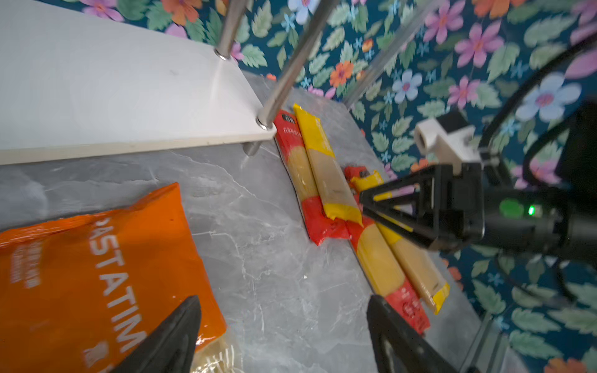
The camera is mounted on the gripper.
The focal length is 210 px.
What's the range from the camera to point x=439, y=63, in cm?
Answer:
59.4cm
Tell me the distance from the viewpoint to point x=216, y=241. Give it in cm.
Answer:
26.9cm
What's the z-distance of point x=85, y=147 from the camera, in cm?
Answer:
18.9cm
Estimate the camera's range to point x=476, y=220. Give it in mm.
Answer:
168mm
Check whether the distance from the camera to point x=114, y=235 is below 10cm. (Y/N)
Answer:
N
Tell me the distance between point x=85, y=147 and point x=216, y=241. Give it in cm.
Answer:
15.7cm
